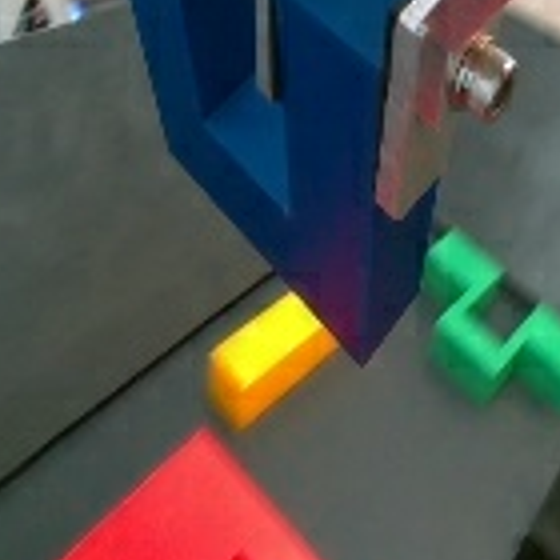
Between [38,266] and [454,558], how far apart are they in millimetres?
330

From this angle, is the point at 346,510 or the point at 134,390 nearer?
the point at 346,510

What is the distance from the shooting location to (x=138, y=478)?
444 mm

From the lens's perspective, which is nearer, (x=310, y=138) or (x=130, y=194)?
(x=310, y=138)

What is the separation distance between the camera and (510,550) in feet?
1.477

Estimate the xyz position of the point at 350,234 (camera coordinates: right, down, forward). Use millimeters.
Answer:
(18, -9, 157)

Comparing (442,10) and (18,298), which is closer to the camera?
(442,10)

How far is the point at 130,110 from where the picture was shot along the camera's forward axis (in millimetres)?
497

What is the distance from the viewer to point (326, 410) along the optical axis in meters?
0.504

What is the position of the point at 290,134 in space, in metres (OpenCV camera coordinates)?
(0.003, -0.027, 0.154)

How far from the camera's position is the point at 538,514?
47.2 centimetres

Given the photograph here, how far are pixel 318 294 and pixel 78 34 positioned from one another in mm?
358

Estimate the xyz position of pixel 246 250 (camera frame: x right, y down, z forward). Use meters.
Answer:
(-0.030, -0.021, 0.564)

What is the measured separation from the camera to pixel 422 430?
506 millimetres

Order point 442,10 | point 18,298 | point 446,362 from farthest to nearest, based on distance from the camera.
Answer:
1. point 446,362
2. point 18,298
3. point 442,10

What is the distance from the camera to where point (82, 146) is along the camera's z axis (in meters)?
0.471

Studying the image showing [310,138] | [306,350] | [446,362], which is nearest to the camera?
[310,138]

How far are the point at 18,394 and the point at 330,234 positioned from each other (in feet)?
1.094

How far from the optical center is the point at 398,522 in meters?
0.452

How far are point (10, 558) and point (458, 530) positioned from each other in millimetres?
301

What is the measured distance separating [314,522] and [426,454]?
0.346ft

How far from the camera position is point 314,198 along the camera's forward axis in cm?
16.2

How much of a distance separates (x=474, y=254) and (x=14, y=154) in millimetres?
411
